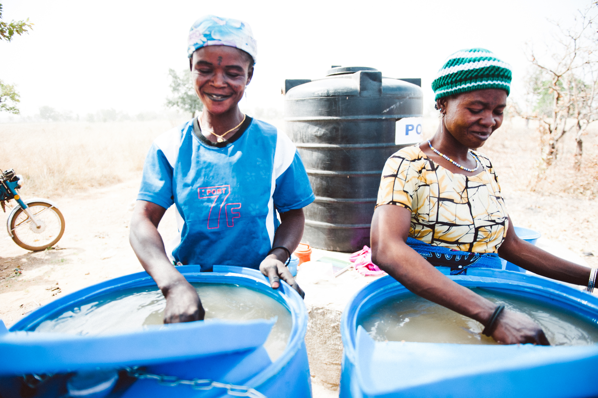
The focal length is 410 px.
closer one (the blue waist wrap, the tank lid): blue waist wrap
depth reading for the green and white knit cap (metres): 1.2
the gold necklace near [220, 136] z distance from camera (metres): 1.4
3D distance between the blue waist wrap near [454, 257] and the tank lid near [347, 70] (metres): 2.3
lens-to-pixel [492, 73] distance (metres): 1.2
estimated depth of pixel [369, 128] (metres): 3.1
